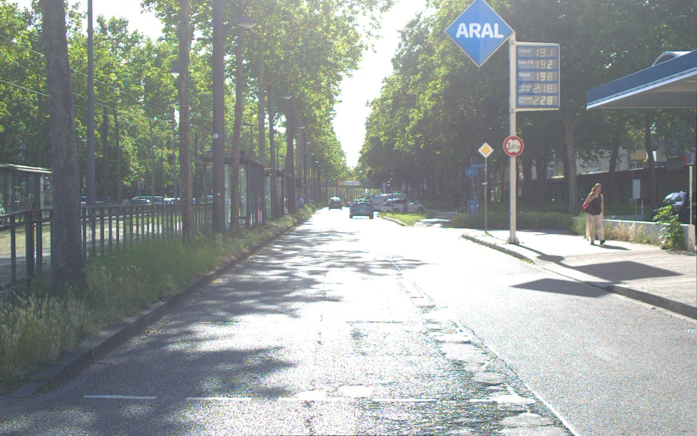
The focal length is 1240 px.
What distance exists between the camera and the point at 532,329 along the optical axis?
14558 millimetres

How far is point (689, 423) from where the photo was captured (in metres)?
8.59

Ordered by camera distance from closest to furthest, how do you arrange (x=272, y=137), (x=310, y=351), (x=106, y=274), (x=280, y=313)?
(x=310, y=351) < (x=106, y=274) < (x=280, y=313) < (x=272, y=137)

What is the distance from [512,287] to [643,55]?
41651 millimetres

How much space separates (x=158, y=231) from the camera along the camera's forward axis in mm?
25334

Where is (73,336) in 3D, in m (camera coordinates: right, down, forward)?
(-2.39, 1.07, 10.90)

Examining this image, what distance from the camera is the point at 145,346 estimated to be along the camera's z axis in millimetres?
12442

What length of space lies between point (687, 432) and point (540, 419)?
968 millimetres

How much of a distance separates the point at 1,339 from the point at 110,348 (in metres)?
1.03

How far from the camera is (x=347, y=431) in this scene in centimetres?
801

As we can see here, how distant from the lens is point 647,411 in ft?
29.4

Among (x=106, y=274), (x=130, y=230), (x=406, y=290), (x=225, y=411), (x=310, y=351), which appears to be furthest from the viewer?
(x=130, y=230)

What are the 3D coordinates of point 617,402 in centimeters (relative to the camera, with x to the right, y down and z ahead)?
(204, 141, 934)

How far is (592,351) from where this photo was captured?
1240 centimetres

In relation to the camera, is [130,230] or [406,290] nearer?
[406,290]

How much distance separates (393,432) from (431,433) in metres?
0.27

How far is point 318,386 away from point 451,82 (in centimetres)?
7053

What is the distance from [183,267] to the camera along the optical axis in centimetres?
2023

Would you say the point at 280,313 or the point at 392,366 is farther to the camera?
the point at 280,313

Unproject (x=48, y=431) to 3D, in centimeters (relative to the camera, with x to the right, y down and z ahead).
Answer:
(-189, 137, 789)

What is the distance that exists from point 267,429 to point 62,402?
1799 millimetres

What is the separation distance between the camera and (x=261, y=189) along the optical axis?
4179 cm
